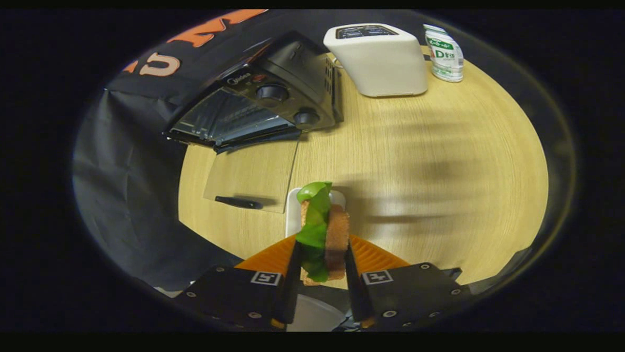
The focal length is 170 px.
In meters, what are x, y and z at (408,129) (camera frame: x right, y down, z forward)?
(0.142, -0.080, 0.219)

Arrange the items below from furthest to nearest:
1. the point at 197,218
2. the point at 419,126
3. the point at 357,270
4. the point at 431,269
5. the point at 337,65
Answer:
the point at 197,218 > the point at 337,65 > the point at 419,126 > the point at 357,270 > the point at 431,269

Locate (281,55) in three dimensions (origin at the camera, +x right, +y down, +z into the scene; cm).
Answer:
(-3.8, -15.8, 14.8)

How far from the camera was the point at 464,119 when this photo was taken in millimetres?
170

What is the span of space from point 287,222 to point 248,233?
0.603ft

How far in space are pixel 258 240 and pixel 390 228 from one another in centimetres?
27.3

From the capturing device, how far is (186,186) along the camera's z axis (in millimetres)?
661

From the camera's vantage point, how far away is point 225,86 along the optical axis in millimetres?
150

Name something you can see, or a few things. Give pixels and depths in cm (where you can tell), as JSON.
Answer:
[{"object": "wooden table", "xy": [428, 181], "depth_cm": 19.6}, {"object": "white pop-up toaster", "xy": [378, 60], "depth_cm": 15.6}, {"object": "black toaster oven", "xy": [266, 94], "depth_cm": 16.3}, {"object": "white plate", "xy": [293, 213], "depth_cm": 24.1}, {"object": "sandwich", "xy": [324, 234]}, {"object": "small white-and-green bottle", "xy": [445, 54]}]

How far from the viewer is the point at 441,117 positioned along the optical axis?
0.19 meters

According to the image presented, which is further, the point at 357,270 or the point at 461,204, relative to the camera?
the point at 461,204

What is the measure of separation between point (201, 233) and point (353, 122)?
2.112 feet

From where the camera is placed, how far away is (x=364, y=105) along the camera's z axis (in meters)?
0.26

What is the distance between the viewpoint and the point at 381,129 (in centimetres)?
24.1

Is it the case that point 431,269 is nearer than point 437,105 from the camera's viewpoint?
Yes

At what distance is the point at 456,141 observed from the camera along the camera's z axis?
0.18 metres

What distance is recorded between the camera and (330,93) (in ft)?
0.78

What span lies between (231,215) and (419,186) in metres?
0.42
